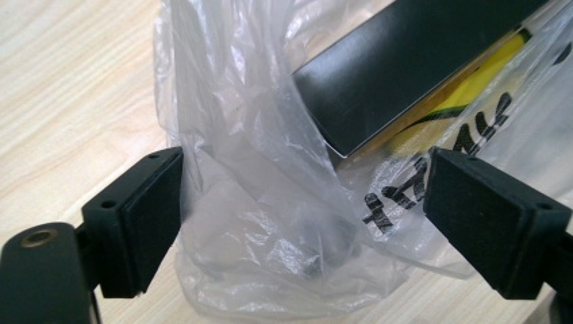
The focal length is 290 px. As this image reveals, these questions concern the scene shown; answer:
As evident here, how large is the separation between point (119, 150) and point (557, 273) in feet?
0.706

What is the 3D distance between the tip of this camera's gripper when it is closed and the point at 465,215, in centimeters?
5.2

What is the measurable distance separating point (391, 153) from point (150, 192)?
0.112 meters

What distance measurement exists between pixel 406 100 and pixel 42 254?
14.3cm

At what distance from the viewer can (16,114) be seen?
20.1 cm

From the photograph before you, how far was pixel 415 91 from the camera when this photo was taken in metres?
0.142

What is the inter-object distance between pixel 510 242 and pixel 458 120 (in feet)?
0.319

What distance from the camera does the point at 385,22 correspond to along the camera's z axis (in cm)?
15.4

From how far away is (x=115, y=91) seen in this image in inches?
7.97

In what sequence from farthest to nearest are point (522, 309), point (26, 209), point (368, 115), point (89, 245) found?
point (26, 209), point (522, 309), point (368, 115), point (89, 245)

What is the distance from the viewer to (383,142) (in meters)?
0.144

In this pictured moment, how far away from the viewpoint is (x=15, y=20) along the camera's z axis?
218 mm

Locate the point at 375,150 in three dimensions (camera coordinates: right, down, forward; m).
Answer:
(0.043, -0.006, 0.144)

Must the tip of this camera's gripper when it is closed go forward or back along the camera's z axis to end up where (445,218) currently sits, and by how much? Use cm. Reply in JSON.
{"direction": "back", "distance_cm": 2.4}

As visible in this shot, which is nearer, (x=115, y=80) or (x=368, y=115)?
(x=368, y=115)

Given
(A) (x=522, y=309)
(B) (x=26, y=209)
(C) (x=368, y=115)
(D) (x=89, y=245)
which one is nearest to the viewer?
(D) (x=89, y=245)

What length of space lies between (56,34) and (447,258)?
0.307 m

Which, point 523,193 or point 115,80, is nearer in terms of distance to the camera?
point 523,193

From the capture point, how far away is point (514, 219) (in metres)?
0.066

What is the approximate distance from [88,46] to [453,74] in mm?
240

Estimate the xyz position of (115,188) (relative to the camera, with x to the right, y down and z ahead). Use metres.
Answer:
(-0.043, 0.007, 0.074)

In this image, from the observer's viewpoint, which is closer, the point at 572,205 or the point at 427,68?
the point at 427,68

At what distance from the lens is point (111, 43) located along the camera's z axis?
0.692 feet

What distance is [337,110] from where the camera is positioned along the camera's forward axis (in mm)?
136

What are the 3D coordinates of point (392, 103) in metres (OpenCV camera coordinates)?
(0.051, -0.028, 0.140)

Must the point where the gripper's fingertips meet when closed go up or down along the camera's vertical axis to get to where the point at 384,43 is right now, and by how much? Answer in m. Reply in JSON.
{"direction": "up", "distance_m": 0.068}

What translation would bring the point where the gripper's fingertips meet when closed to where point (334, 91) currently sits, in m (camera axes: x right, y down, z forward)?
(0.014, -0.042, 0.028)
